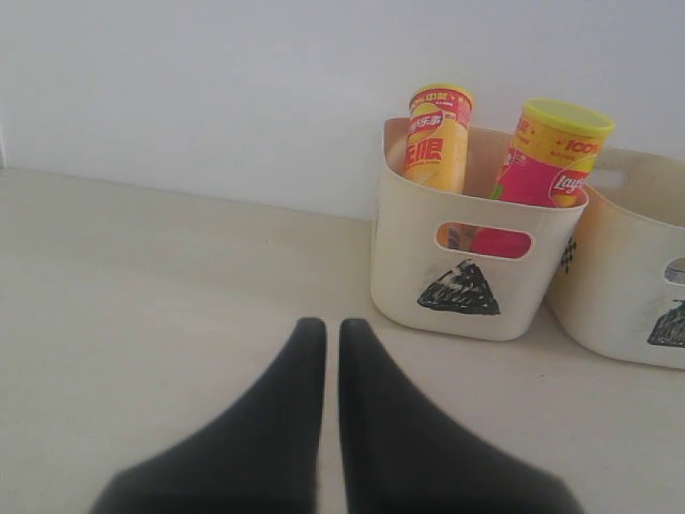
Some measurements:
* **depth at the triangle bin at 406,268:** 454 millimeters
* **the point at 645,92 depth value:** 599 millimeters
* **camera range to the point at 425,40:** 578 millimeters
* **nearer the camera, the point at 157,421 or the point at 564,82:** The point at 157,421
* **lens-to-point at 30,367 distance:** 376 millimeters
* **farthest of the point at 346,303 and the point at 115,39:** The point at 115,39
